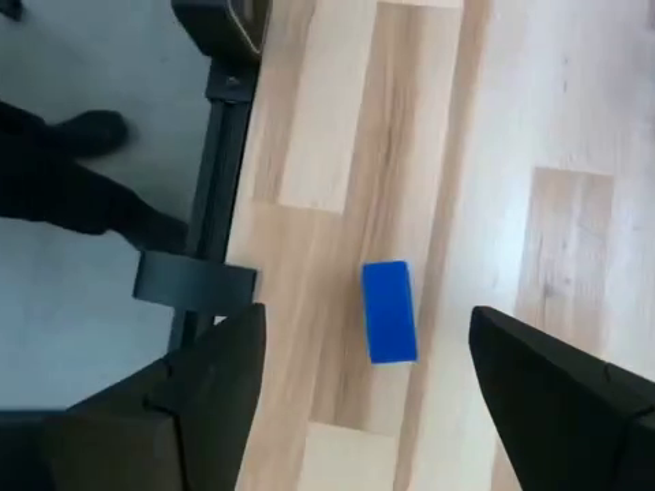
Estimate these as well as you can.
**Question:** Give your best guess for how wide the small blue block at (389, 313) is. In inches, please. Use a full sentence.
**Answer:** The width of the small blue block at (389, 313) is 0.6 inches.

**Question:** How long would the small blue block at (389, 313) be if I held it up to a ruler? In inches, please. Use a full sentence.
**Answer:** Tip to tip, the small blue block at (389, 313) measures about 1.3 inches.

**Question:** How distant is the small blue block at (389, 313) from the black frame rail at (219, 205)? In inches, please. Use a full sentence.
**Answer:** Going straight from the black frame rail at (219, 205) to the small blue block at (389, 313) covers 4.4 inches.

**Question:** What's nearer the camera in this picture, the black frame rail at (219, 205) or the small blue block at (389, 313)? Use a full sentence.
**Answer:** Comparing how far the black frame rail at (219, 205) and the small blue block at (389, 313) are from the camera, the nearer is the small blue block.

